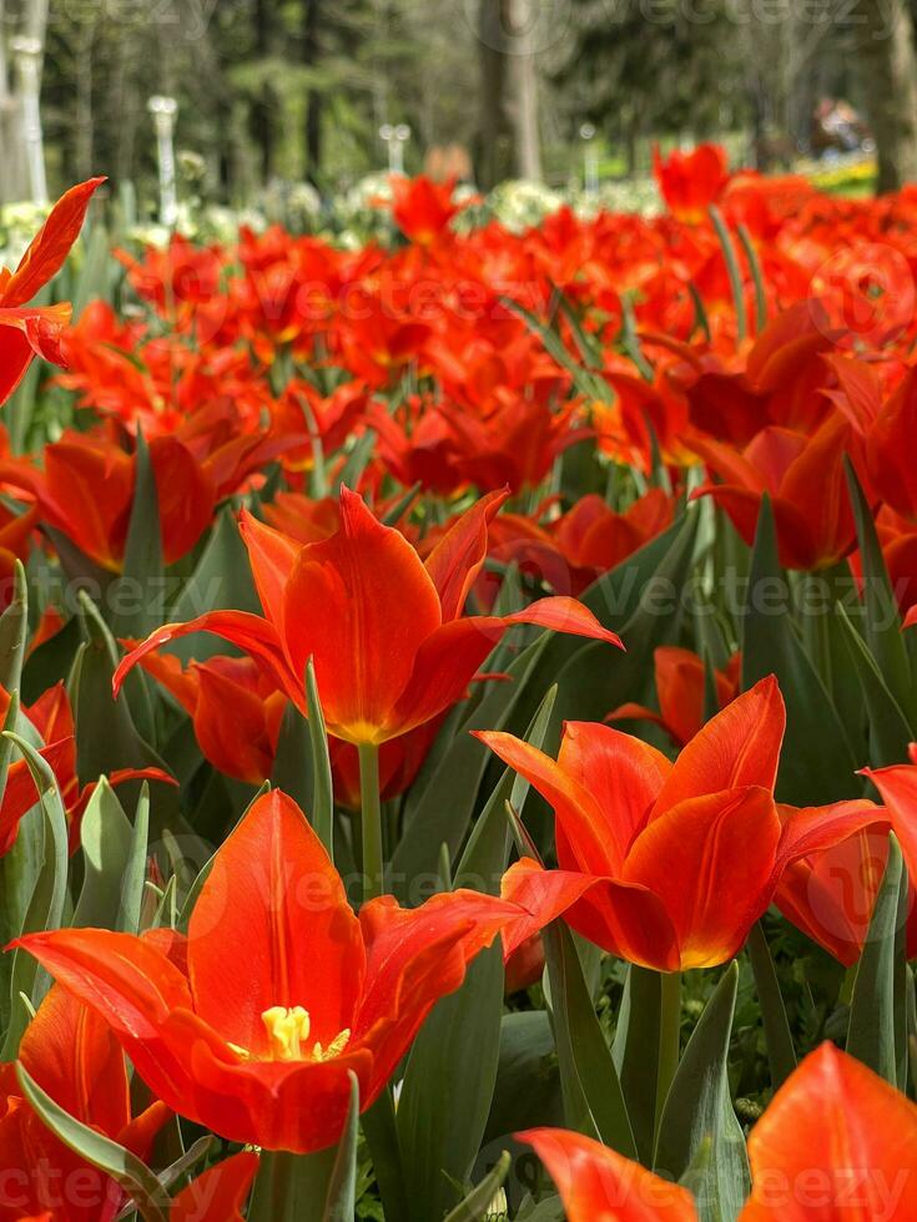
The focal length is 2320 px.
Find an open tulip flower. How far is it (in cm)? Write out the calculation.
Pixel: (283, 985)
Endpoints: (100, 1015), (515, 918)
Apparent span = √((515 - 100)² + (1015 - 918)²) = 426 px
Actual span ≈ 9.4 cm
Depth = focal length × actual span / apparent span = 2320 × 9.4 / 426 = 51.2 cm
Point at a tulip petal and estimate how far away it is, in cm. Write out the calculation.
Pixel: (273, 932)
Endpoints: (266, 1054), (271, 792)
Apparent span = √((271 - 266)² + (1054 - 792)²) = 262 px
Actual span ≈ 6.0 cm
Depth = focal length × actual span / apparent span = 2320 × 6.0 / 262 = 53.1 cm
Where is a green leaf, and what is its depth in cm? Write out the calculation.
Pixel: (795, 678)
Endpoints: (762, 499), (822, 803)
Apparent span = √((822 - 762)² + (803 - 499)²) = 310 px
Actual span ≈ 10.7 cm
Depth = focal length × actual span / apparent span = 2320 × 10.7 / 310 = 80.1 cm
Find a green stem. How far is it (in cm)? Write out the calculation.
Pixel: (371, 819)
Endpoints: (368, 743), (372, 898)
Apparent span = √((372 - 368)² + (898 - 743)²) = 155 px
Actual span ≈ 4.3 cm
Depth = focal length × actual span / apparent span = 2320 × 4.3 / 155 = 64.4 cm
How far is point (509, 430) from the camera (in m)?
1.071
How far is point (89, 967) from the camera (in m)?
0.489
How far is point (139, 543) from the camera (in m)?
0.906
